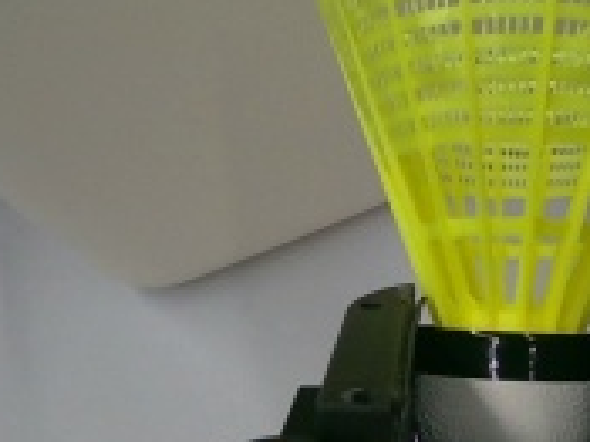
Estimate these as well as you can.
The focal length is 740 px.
which nearer the yellow plastic shuttlecock seen at 531,89 or the bin seen at 59,89:
The yellow plastic shuttlecock.
camera-to-point 65,190 distance:
0.218 metres.
sensor-to-point 497,8 distance:
0.081 metres.
more distant: point 463,315 or point 244,227:
Point 244,227.
point 291,328 depth beyond point 406,369:
0.178 metres.
